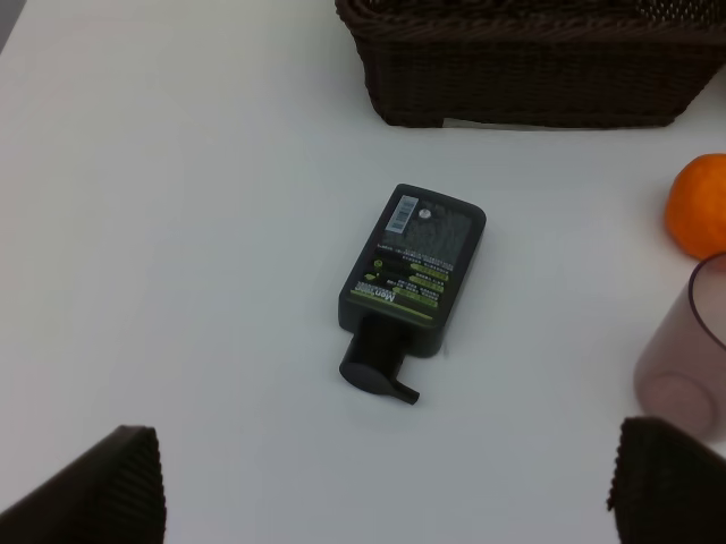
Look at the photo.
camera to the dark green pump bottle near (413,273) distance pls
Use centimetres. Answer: Approximately 41.6 cm.
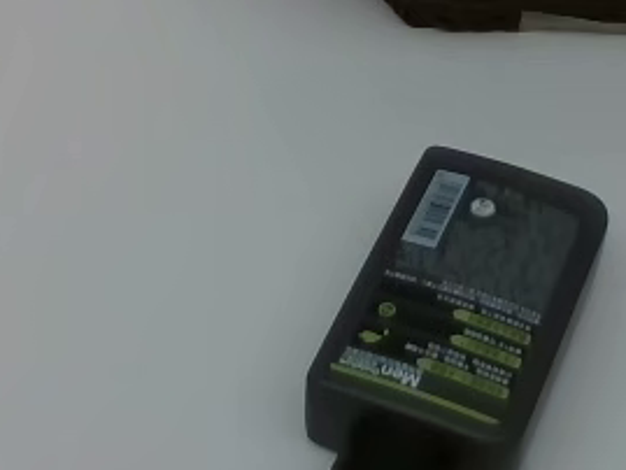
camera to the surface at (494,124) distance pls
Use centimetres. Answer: Approximately 50.9 cm.
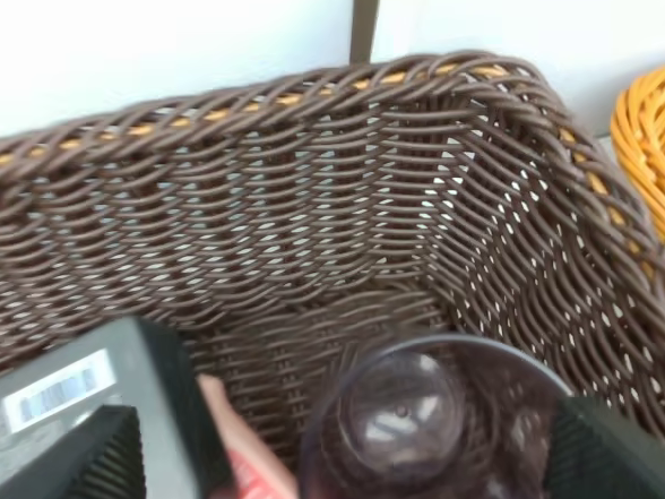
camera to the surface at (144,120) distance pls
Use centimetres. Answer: Approximately 21.2 cm.
